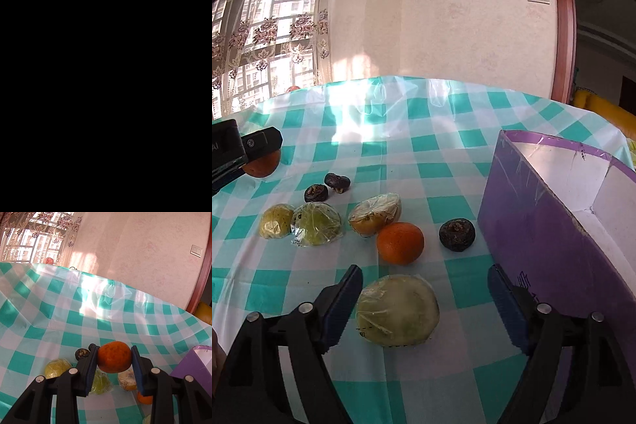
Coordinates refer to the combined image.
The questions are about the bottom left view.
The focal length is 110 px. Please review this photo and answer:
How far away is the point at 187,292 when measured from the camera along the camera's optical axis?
0.668 meters

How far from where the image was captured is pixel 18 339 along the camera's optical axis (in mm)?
236

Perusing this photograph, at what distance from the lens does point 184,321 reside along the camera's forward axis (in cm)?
49.5

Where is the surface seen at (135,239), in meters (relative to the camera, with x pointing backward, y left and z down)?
(-0.838, -0.247, -0.718)

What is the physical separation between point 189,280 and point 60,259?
1.259m

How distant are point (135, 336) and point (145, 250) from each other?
2.549 ft

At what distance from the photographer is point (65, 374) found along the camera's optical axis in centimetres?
7.4

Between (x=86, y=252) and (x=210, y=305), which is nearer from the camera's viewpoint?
(x=86, y=252)

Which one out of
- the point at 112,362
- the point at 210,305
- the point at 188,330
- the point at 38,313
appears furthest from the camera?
the point at 210,305

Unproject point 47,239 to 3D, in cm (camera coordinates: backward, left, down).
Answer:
(-89.2, 63.7, -82.5)

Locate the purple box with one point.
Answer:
[208, 377]

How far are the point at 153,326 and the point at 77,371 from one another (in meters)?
0.491

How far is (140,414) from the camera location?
0.157 meters

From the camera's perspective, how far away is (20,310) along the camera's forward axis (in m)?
0.254

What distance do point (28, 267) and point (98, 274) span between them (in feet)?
2.330

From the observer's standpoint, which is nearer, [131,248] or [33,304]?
[33,304]

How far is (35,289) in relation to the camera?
1.151 feet

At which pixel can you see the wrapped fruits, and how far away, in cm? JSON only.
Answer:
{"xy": [99, 382], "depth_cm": 18.5}

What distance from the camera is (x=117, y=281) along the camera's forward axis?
49.7 cm
